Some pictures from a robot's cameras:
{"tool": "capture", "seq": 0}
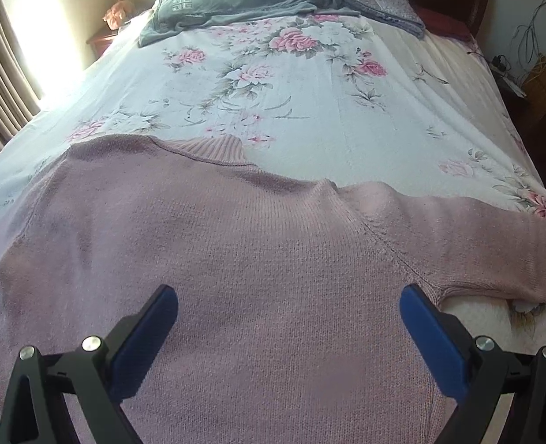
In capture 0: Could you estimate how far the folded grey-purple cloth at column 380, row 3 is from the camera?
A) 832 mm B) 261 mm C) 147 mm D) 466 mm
A
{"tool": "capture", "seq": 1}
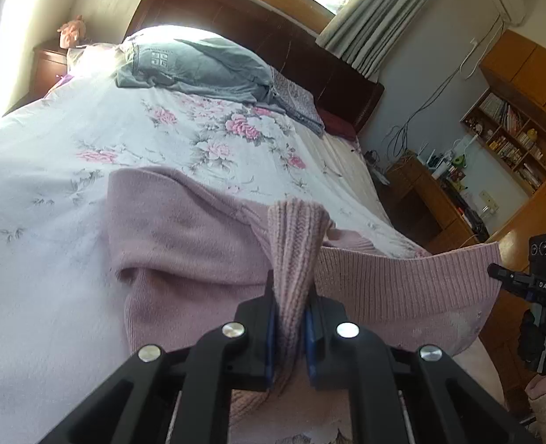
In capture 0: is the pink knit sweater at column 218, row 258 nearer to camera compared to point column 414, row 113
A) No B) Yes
B
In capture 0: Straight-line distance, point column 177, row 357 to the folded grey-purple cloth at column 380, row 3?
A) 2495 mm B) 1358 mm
B
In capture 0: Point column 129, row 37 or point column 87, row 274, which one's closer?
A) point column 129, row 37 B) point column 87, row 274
B
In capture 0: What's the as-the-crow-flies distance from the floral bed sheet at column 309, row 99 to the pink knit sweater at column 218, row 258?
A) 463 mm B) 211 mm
A
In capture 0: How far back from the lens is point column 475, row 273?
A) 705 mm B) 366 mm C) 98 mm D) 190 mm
D
